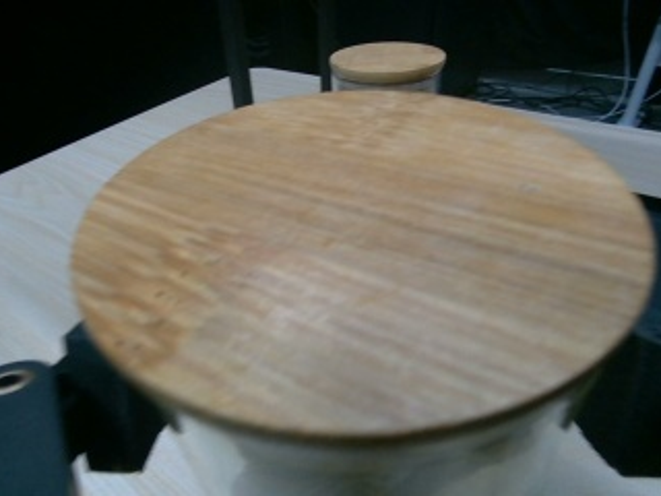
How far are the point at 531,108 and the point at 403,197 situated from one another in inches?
84.17

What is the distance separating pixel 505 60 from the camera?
2128mm

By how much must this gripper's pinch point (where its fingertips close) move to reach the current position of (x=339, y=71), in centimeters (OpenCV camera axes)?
(0.0, -10.5, 13.9)

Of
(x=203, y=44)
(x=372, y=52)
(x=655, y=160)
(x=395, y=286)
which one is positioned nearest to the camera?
(x=395, y=286)

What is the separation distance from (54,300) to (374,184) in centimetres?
26.8

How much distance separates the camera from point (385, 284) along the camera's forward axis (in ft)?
0.19

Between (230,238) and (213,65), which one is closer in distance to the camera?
(230,238)

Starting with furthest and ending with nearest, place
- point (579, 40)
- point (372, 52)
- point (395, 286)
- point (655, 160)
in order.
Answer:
1. point (579, 40)
2. point (655, 160)
3. point (372, 52)
4. point (395, 286)

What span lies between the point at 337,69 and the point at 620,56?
2074 mm

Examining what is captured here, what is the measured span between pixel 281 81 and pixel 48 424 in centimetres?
55.5

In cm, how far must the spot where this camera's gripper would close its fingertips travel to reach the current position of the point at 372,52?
20.1

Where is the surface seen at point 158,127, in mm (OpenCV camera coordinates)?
(-184, -129, 472)

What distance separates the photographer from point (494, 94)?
209.6 centimetres

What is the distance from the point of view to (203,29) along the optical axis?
132.6 centimetres

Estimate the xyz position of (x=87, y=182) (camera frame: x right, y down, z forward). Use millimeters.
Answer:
(-213, -57, 386)

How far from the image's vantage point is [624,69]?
5.993 feet

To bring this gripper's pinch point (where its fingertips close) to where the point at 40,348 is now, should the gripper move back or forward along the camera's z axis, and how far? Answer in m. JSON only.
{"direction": "forward", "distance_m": 0.128}

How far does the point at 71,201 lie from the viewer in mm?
363

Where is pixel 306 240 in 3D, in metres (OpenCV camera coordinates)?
(-0.003, -0.001, 0.064)

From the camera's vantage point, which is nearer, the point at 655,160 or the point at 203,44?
the point at 655,160

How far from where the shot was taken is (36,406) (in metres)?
0.06

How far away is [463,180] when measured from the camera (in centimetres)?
7.3

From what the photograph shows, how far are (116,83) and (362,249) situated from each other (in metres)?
1.24

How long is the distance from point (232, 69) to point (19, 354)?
0.20 meters

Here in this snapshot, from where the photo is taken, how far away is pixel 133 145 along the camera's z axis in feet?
1.44

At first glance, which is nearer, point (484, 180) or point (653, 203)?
point (484, 180)

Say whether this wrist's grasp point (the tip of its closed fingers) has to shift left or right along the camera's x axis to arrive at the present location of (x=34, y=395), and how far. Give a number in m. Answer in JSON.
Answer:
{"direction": "left", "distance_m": 0.050}
